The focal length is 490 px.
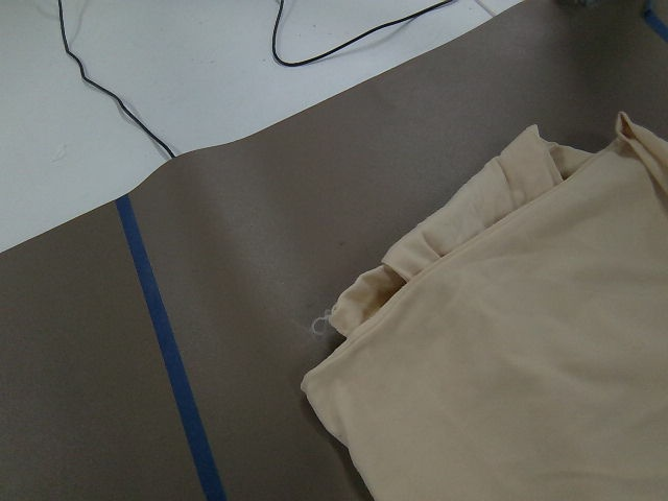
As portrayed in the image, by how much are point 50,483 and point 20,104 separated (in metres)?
0.49

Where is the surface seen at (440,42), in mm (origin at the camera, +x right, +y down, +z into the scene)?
(116, -230, 529)

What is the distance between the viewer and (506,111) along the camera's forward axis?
335 mm

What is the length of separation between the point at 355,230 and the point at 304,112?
4.37 inches

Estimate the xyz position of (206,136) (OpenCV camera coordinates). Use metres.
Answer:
(-0.135, -0.123, 0.510)

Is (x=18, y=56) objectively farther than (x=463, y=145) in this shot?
Yes

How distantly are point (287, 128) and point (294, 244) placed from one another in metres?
0.10

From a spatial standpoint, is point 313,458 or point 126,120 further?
point 126,120

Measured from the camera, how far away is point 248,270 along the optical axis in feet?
1.00

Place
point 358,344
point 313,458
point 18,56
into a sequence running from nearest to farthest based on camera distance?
point 313,458 → point 358,344 → point 18,56

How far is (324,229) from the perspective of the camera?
312 mm

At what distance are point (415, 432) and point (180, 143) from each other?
1.289ft

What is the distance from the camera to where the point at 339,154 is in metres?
0.34

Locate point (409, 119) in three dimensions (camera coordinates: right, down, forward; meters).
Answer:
(0.053, -0.095, 0.344)

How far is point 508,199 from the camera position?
0.970 ft

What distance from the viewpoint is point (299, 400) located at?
26.4 centimetres

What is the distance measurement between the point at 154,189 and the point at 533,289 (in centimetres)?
25.9

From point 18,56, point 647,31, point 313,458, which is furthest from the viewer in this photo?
point 18,56

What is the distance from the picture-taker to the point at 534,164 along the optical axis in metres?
0.29

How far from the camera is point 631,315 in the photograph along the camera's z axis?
25.8 centimetres

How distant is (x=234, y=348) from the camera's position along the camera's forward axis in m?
0.28

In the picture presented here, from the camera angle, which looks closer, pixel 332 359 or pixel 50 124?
pixel 332 359

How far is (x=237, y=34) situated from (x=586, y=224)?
465mm
